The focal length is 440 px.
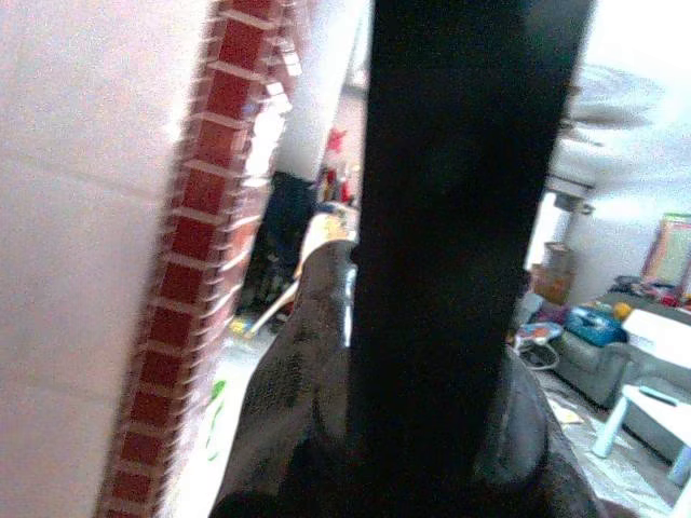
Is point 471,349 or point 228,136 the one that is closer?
point 471,349

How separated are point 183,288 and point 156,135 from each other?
0.485 ft

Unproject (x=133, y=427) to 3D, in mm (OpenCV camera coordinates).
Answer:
(-234, 180, 466)

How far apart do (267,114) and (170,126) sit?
9.1cm

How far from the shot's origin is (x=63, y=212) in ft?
1.377

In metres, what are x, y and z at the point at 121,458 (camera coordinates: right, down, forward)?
(-0.252, 0.217, 0.475)

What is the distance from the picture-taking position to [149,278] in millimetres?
427

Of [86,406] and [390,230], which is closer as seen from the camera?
[390,230]

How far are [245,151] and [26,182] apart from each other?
0.217 meters

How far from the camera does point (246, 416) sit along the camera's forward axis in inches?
2.61

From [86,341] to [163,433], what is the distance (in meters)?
0.126

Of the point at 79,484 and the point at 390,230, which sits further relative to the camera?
the point at 79,484

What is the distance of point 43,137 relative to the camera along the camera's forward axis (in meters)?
0.406

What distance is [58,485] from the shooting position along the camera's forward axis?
48.8 centimetres

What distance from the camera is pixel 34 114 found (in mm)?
402

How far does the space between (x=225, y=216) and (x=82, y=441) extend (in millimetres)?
303

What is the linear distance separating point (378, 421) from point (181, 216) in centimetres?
39.8

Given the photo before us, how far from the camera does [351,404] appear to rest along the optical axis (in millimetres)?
60

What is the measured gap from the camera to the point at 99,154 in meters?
0.408

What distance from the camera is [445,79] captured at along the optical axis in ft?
0.155

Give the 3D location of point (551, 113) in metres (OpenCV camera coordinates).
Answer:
(0.022, -0.016, 0.048)
